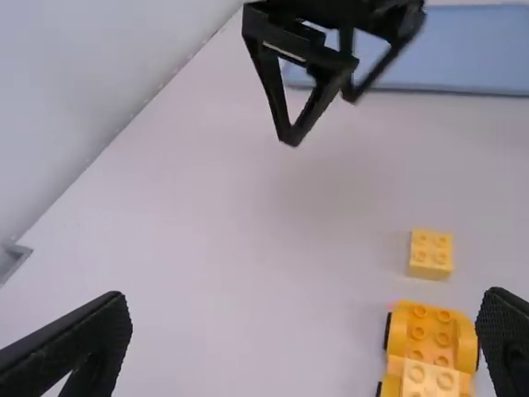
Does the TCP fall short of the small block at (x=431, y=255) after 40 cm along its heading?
no
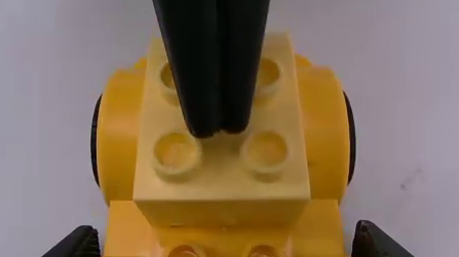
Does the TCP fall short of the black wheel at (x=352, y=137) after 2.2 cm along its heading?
no
